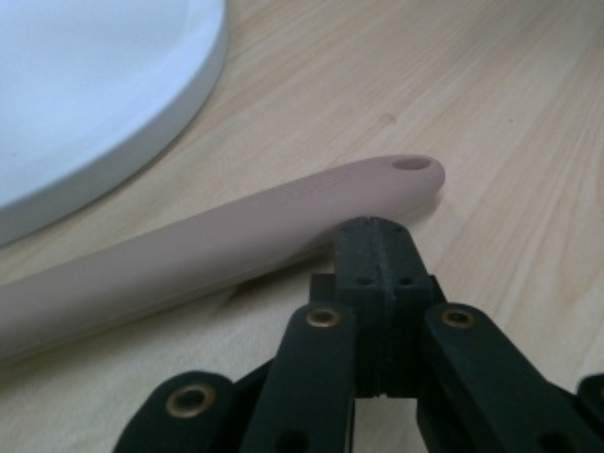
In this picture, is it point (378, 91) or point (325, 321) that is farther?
point (378, 91)

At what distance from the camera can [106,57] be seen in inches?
5.25

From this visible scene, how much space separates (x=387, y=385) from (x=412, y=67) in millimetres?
134

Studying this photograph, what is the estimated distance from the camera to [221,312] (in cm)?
10.3

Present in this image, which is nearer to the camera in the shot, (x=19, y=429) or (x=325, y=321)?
(x=325, y=321)

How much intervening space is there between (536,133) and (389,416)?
123 millimetres

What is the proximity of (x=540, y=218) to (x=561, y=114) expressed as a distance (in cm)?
5.8

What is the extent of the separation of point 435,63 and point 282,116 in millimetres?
73

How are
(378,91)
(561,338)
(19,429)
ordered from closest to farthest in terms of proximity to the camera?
1. (19,429)
2. (561,338)
3. (378,91)

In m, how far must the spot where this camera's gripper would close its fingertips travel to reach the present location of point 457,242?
0.033

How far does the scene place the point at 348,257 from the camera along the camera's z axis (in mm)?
81

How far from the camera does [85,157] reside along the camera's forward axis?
11.2cm

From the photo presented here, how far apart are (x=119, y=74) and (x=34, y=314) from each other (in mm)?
82

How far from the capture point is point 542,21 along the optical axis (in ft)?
0.632

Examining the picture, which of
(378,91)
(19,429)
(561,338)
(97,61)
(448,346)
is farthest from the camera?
(378,91)

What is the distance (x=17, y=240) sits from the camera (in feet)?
0.364

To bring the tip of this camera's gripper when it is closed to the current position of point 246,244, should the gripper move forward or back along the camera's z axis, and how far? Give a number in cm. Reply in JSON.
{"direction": "back", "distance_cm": 2.6}

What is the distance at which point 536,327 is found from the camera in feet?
0.364

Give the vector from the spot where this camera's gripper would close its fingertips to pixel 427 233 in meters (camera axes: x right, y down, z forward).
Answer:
(0.021, -0.006, 0.011)

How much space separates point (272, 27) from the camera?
6.60 inches

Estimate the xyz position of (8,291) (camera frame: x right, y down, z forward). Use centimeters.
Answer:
(-5.4, 1.2, 7.9)

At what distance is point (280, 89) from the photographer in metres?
0.149

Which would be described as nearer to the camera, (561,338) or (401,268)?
(401,268)

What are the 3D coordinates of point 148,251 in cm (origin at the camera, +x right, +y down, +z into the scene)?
(-3.0, 0.5, 8.4)

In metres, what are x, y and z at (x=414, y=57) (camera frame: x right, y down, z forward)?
(0.047, -0.070, 0.167)

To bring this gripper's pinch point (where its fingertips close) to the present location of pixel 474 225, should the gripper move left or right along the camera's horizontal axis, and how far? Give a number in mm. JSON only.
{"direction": "right", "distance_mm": 38}

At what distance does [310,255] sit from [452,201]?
0.202 feet
